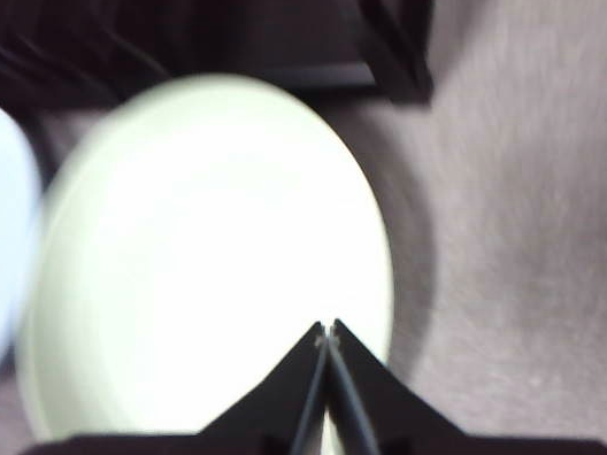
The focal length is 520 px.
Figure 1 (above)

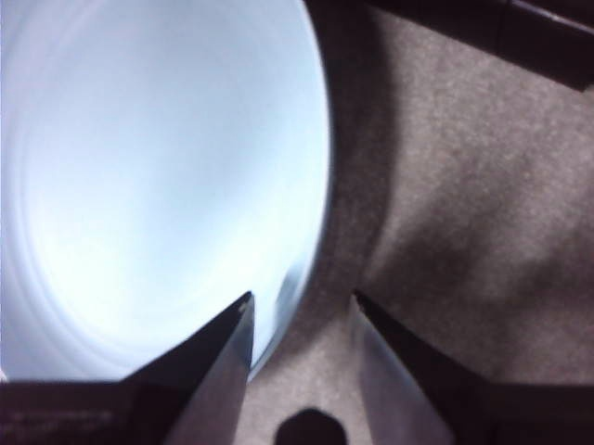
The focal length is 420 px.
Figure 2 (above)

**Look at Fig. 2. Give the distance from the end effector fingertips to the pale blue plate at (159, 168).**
77 mm

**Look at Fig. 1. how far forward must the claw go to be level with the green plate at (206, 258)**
119 mm

